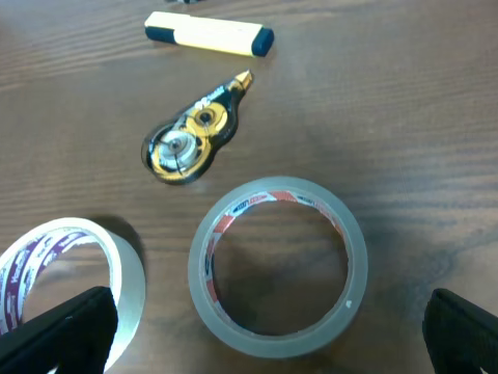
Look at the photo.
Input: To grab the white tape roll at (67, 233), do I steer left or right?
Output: Left, as far as I can tell.
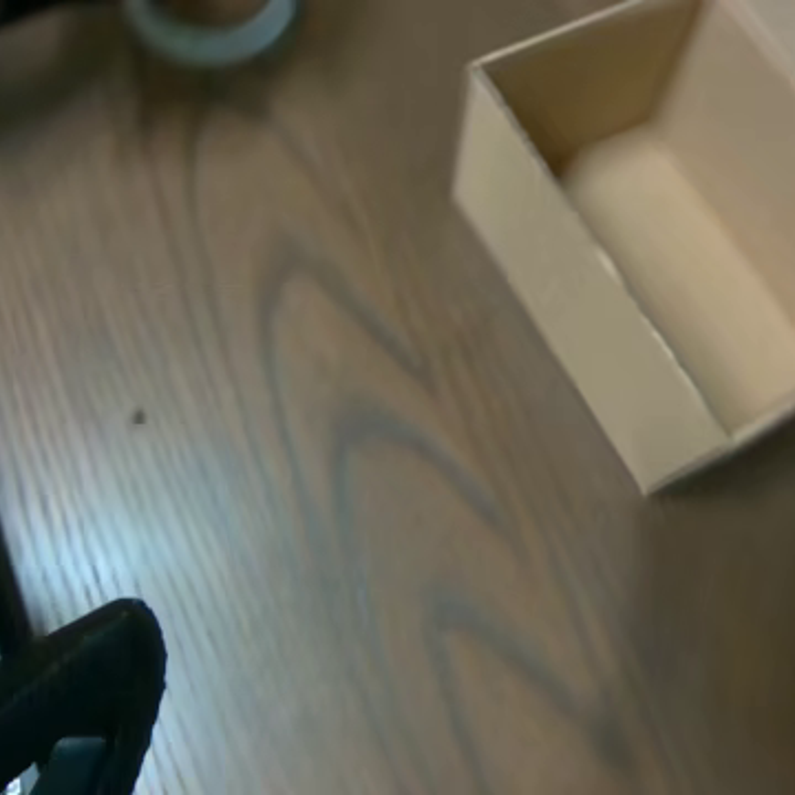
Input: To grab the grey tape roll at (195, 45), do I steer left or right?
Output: Left, as far as I can tell.
